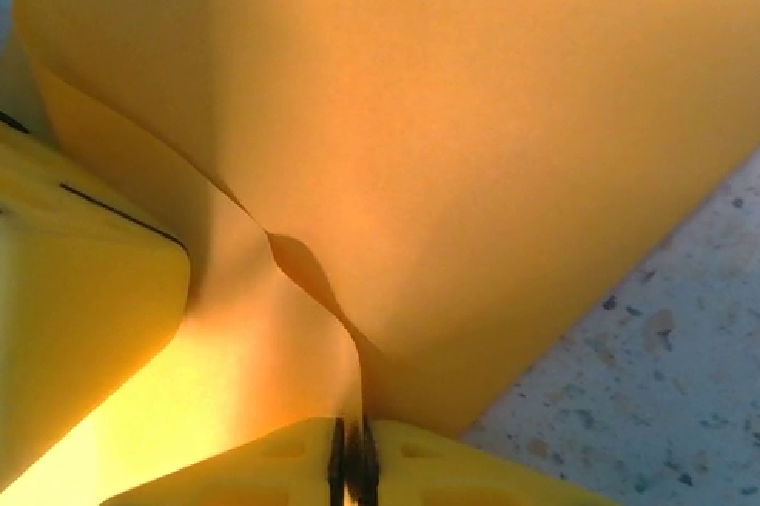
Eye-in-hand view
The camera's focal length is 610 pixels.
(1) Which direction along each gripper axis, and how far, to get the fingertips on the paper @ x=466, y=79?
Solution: That's 14 mm right, 54 mm up and 11 mm forward.
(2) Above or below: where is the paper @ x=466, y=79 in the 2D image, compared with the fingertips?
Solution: The paper @ x=466, y=79 appears above the fingertips in the 2D image.
